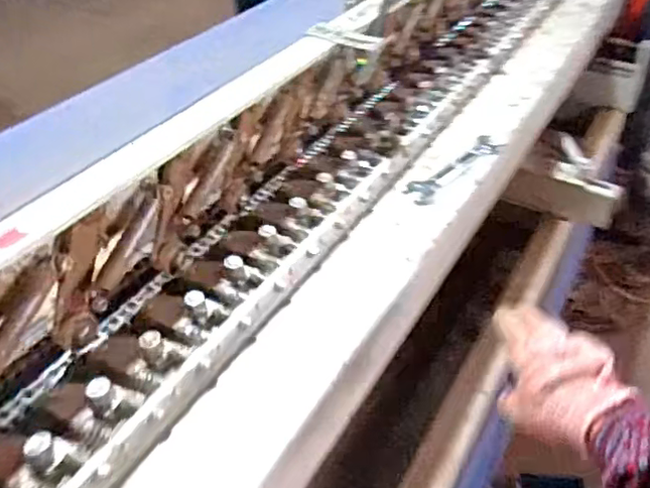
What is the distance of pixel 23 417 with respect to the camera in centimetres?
57.3

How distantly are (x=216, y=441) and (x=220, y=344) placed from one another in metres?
0.094

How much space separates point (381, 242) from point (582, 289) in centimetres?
118.7

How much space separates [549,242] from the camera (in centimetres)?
104.8

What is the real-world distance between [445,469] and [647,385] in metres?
1.145

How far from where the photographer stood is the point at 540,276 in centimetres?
99.5

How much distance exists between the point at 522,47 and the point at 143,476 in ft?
3.043

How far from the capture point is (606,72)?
131.7 cm

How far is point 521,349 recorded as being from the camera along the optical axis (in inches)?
20.91

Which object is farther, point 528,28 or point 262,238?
point 528,28

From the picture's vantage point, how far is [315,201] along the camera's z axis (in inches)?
29.03

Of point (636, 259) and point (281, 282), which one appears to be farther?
point (636, 259)

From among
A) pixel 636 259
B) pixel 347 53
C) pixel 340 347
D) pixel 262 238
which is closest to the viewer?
pixel 340 347

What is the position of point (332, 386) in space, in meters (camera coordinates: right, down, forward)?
(0.008, 0.132, 0.564)

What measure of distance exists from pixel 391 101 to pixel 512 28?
356 mm

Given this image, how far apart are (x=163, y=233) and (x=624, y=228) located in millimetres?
1435

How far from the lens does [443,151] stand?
2.765ft

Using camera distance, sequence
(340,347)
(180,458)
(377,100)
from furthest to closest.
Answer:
(377,100) > (340,347) > (180,458)

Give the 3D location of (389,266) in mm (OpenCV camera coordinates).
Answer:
(74, 26, 684)

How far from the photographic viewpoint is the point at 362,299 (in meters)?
0.648

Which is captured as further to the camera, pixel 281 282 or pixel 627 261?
pixel 627 261

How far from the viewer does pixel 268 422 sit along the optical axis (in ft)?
1.756

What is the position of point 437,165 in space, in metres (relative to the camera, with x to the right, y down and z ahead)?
(0.154, -0.106, 0.816)
